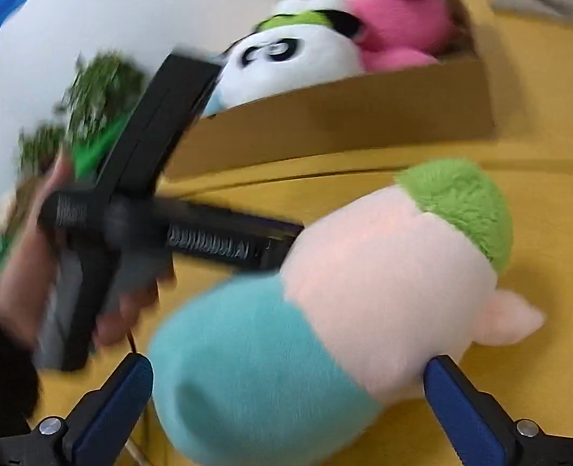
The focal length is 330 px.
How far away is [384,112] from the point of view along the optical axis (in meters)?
0.283

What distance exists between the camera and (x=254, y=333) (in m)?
0.124

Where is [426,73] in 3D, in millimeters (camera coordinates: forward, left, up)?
(244, -119, 141)

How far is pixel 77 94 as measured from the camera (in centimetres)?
123.3

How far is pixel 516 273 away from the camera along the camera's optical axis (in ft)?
0.608

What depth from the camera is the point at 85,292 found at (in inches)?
5.78

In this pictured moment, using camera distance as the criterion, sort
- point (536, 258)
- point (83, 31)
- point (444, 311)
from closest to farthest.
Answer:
point (444, 311) → point (536, 258) → point (83, 31)

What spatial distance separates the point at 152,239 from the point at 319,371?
0.096m

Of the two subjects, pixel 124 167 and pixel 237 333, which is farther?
pixel 124 167

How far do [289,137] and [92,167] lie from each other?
1.184m

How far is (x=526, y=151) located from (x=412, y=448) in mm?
266

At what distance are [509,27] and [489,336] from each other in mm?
567

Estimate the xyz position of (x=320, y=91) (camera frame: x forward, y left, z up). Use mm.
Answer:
(283, -31, 130)

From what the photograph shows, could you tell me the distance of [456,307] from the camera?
0.382 feet

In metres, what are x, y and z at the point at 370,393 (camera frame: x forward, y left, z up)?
(0.114, -0.033, -0.061)

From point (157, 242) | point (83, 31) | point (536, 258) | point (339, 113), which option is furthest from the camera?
point (83, 31)

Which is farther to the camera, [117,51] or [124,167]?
[117,51]

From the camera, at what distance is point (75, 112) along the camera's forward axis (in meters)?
1.250

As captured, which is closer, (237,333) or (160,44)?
(237,333)

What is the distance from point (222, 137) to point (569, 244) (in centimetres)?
35.4

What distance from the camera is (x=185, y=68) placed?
0.158 metres

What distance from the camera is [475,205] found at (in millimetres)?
124

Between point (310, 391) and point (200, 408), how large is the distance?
0.151ft
